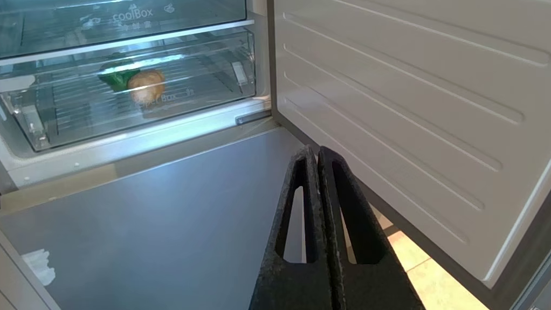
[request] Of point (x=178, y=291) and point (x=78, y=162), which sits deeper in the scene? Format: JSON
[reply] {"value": "point (x=178, y=291)"}
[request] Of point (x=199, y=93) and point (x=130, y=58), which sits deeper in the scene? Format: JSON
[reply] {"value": "point (x=199, y=93)"}
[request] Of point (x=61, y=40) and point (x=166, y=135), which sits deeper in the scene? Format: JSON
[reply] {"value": "point (x=166, y=135)"}
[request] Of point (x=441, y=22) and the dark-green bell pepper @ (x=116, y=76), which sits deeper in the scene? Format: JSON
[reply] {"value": "dark-green bell pepper @ (x=116, y=76)"}
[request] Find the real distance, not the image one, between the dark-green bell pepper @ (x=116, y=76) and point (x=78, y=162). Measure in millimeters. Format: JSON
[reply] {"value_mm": 181}
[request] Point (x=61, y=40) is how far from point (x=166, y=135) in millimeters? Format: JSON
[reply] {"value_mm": 246}
